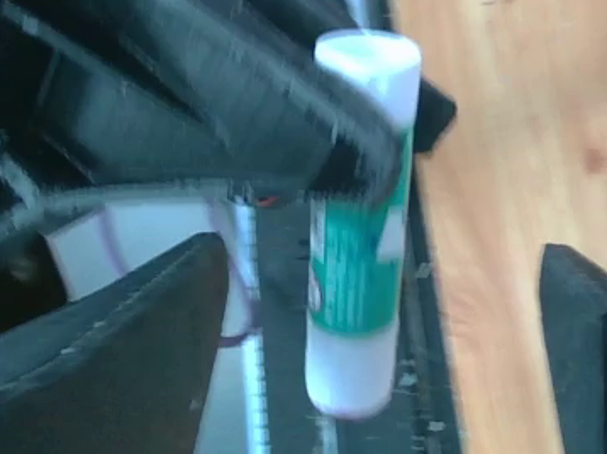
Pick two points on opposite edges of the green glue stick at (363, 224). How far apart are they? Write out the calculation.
Actual span ≈ 1.9 cm
Edges: (310, 223), (405, 226)
Span in pixels = sqrt((405 - 310)^2 + (226 - 223)^2) = 95 px
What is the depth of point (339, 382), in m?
0.16
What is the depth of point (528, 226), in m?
0.45
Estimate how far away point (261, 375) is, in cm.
51.0
